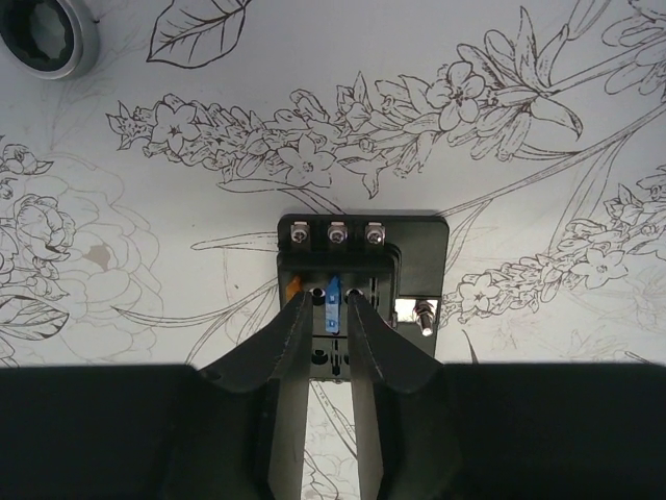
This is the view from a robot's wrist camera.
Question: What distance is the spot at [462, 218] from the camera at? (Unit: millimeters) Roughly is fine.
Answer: 168 mm

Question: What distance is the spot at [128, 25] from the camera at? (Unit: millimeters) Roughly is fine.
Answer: 146 mm

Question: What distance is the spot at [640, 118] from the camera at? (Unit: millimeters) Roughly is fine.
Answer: 148 mm

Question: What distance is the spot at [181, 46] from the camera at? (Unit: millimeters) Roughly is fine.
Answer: 148 mm

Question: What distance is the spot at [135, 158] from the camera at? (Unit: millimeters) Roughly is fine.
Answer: 166 mm

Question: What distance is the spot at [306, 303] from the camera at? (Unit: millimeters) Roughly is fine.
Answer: 134 mm

